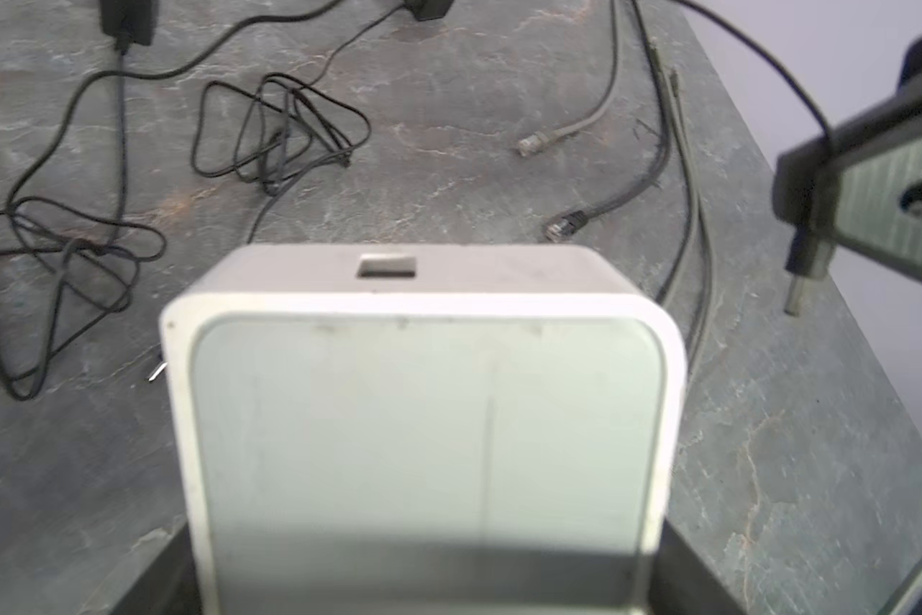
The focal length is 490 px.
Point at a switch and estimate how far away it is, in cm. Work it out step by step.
Position in the image: (414, 455)
Endpoints: (180, 463), (672, 463)
Size in pixels = 672 - 180 = 492 px
Physical size ≈ 6.9 cm
Depth = focal length * physical size / size in pixels = 490 * 6.9 / 492 = 6.9 cm
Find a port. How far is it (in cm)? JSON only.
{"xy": [387, 267], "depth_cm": 7.4}
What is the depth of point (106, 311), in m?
0.216
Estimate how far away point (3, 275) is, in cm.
20.7
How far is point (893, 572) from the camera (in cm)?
39.7
